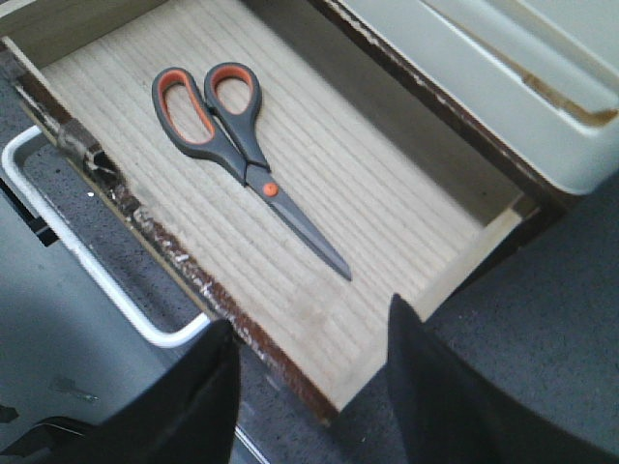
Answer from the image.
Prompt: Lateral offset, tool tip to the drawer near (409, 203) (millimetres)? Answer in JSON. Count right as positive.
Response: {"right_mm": 68}

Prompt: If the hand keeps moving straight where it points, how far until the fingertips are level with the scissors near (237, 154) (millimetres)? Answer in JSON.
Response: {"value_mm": 225}

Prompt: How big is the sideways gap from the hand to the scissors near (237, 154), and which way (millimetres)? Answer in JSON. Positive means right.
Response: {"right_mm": -52}

